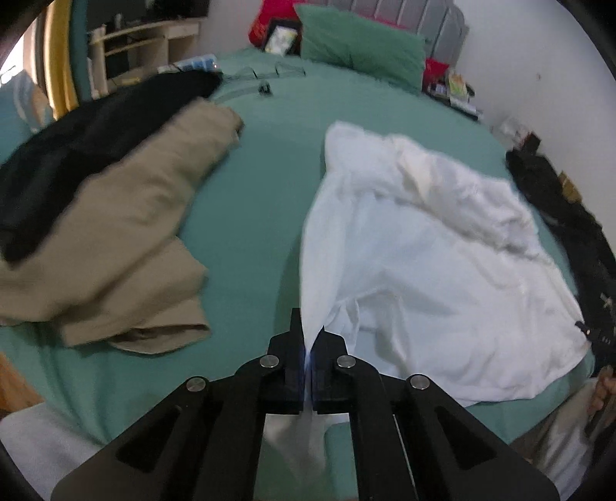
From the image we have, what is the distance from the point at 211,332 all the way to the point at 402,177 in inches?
10.97

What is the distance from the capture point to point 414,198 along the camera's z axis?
0.270 meters

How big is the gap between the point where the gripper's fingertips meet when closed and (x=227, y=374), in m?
0.070

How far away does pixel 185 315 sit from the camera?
0.147 metres

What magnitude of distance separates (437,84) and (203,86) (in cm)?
145.9

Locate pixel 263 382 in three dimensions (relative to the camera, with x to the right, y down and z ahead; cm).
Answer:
(-1.3, 4.3, 7.0)

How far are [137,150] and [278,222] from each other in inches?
6.01

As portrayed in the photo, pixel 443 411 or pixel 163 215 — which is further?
pixel 163 215

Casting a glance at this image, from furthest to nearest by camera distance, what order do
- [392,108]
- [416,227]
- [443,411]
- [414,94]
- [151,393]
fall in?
[414,94]
[392,108]
[416,227]
[151,393]
[443,411]

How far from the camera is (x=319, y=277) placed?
0.135 m

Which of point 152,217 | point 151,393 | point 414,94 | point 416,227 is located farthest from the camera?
point 414,94

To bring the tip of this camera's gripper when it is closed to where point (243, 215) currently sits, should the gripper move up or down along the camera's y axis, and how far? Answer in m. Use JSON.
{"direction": "up", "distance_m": 0.072}

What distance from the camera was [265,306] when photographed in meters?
0.175

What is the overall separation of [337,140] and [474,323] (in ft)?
0.957

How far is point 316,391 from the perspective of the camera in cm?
6.9

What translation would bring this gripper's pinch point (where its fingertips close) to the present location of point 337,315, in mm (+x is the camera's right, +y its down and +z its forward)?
(25, 11, 40)

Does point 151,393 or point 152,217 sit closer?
point 151,393

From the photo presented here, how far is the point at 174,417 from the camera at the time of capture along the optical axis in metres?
0.051

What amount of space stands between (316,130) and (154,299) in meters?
0.349

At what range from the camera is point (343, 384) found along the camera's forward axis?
0.234ft

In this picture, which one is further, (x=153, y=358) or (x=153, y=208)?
(x=153, y=208)

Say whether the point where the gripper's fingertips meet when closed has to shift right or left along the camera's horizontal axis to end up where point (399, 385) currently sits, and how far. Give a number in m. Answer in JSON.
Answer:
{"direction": "right", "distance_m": 0.033}

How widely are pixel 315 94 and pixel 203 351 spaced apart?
0.598 m

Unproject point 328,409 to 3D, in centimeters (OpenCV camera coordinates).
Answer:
(0.8, 5.1, 6.6)

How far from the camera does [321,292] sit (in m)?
0.126

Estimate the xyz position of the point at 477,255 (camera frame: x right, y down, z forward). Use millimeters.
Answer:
(219, 3, 243)

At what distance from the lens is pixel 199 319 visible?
0.150m
